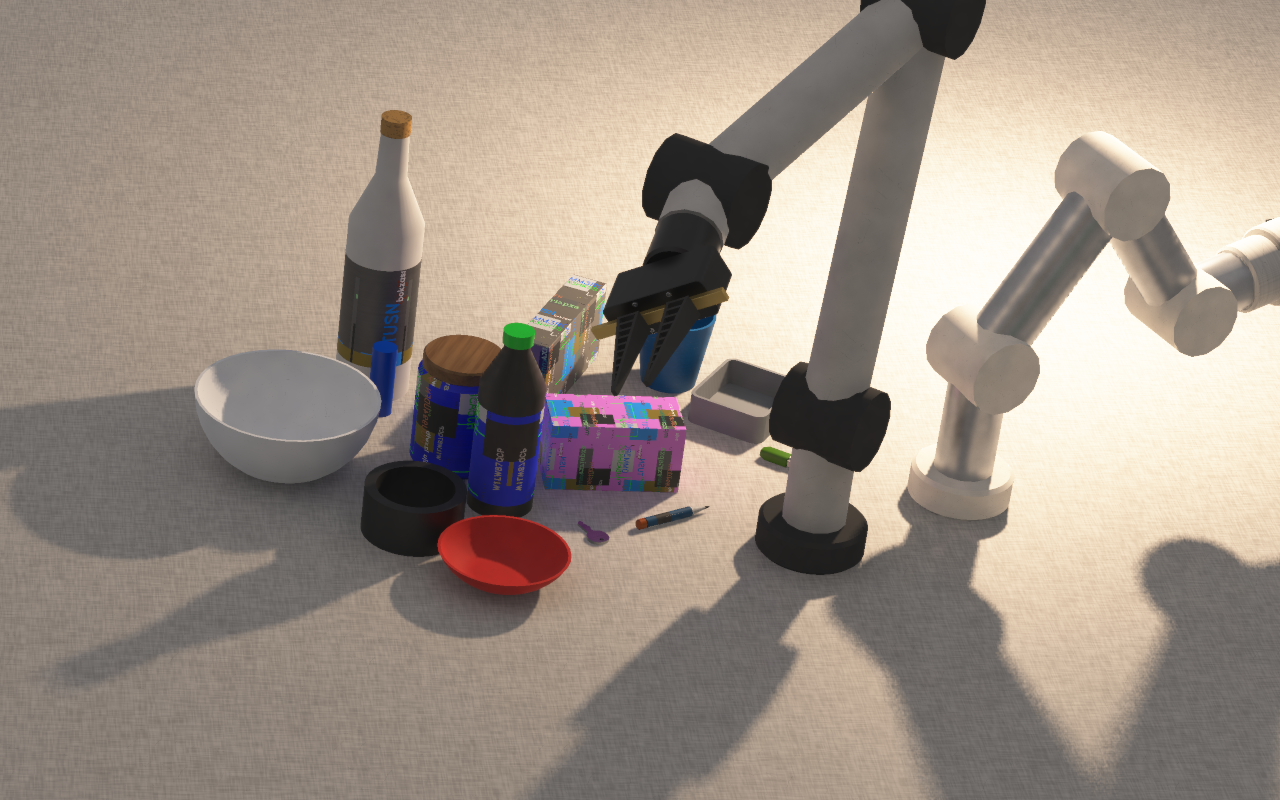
<question>Is the point at x=456, y=565 out past 200cm from the camera?</question>
<answer>yes</answer>
<question>How far is the point at x=846, y=765 from me, looking through this camera in centimeters? Answer in a sentence.</question>
<answer>The camera sees the point at x=846, y=765 at a depth of 354cm.</answer>
<question>In this picture, how far from the camera is the tray located at x=736, y=400 in centimeters? Answer in a sentence.</question>
<answer>The tray located at x=736, y=400 has a depth from the camera of 409cm.</answer>
<question>Quick one: depth of the plug located at x=776, y=456 in centimeters? Answer in a sentence.</question>
<answer>The range from the camera to the plug located at x=776, y=456 is 399cm.</answer>
<question>Along the viewing direction, how far away is the bowl located at x=286, y=413 in centimeters? Answer in a sentence.</question>
<answer>The bowl located at x=286, y=413 lies at roughly 393cm from the camera.</answer>
<question>So how far away from us is the box located at x=611, y=443 in this picture in centimeters? Answer in a sentence.</question>
<answer>The camera is separated from the box located at x=611, y=443 by 388cm.</answer>
<question>Find the distance between the point at x=201, y=375 and the camera. Report lengths in centimeters. Tell me briefly.</question>
<answer>Measured from the camera, the point at x=201, y=375 is 386cm away.</answer>
<question>What is the true 3D distance from the plug located at x=776, y=456 to the tray located at x=736, y=400 in centimeters? Answer in a sentence.</question>
<answer>Measured in 3D, the distance from the plug located at x=776, y=456 to the tray located at x=736, y=400 is 13cm.</answer>
